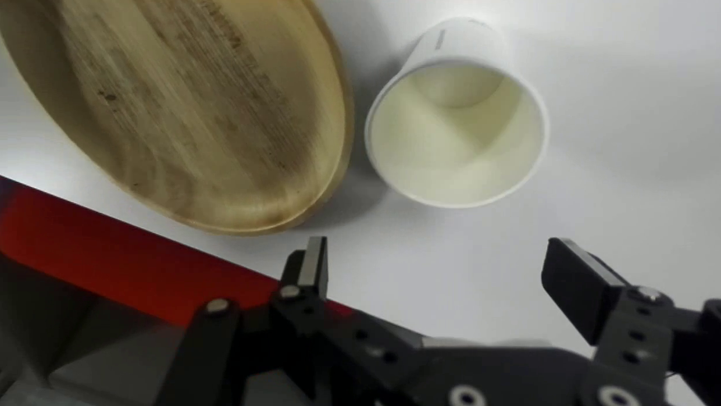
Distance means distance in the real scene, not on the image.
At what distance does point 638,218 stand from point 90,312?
63.42 inches

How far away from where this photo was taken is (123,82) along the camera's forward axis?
0.30 metres

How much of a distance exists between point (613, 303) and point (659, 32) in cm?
17.3

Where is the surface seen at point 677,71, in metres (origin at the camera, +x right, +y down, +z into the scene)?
(0.176, -0.073, 0.224)

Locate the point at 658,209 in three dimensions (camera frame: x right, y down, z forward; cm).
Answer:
(21.2, 0.5, 28.7)

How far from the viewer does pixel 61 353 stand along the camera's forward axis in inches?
51.37

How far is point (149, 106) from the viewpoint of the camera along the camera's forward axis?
1.034ft

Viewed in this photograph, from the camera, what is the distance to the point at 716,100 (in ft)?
0.76

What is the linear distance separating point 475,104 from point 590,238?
152mm

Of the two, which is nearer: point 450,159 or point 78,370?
point 450,159

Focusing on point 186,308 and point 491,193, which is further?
point 186,308

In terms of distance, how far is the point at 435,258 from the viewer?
1.214ft

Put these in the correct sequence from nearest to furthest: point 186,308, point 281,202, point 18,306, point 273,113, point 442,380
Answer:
point 442,380
point 273,113
point 281,202
point 186,308
point 18,306

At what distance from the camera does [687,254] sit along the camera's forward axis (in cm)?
30.8

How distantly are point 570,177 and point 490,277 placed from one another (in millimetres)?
127

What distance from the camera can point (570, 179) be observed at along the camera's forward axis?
28.4 cm

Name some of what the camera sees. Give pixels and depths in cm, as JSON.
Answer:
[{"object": "short cream cup", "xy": [454, 133], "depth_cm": 25.2}, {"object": "brown wood-coloured plate", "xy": [210, 116], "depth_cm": 30.8}]

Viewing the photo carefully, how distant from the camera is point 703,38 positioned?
0.693 feet
